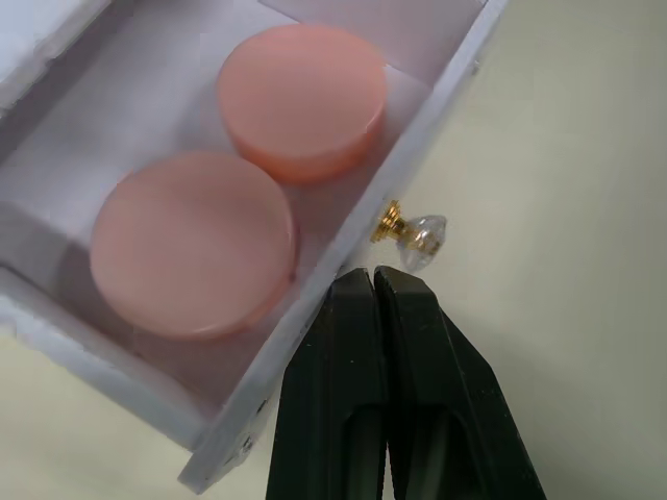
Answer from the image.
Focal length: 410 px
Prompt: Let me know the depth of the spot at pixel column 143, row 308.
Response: 8.9 centimeters

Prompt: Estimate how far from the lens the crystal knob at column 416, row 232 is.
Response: 9.4 centimeters

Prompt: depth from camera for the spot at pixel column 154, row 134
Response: 13.3 centimeters

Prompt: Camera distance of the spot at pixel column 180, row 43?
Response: 14.3 centimeters

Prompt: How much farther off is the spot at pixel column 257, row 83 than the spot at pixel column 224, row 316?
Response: 2.8 centimeters

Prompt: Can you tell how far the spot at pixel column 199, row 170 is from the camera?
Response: 10.2 centimeters

